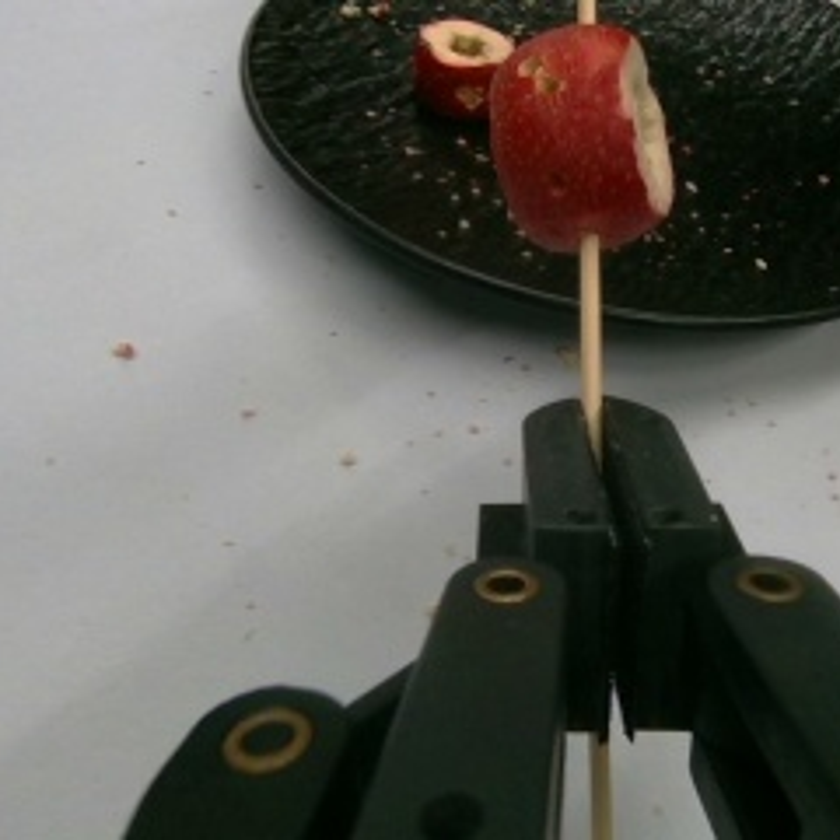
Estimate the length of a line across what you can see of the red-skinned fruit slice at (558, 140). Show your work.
Actual size ~ 2.0 cm
Endpoints: (495, 150), (661, 126)
Apparent size = sqrt((661 - 495)**2 + (150 - 126)**2) = 168 px
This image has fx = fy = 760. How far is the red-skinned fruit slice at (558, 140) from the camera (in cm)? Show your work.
Distance from the camera = focal length * actual size / apparent size = 760 * 2.0 / 168 = 9.0 cm
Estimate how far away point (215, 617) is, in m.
0.13
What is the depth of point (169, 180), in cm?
20.0
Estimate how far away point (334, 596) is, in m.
0.14
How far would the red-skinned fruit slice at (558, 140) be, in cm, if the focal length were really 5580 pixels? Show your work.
Distance from the camera = focal length * actual size / apparent size = 5580 * 2.0 / 168 = 66.4 cm
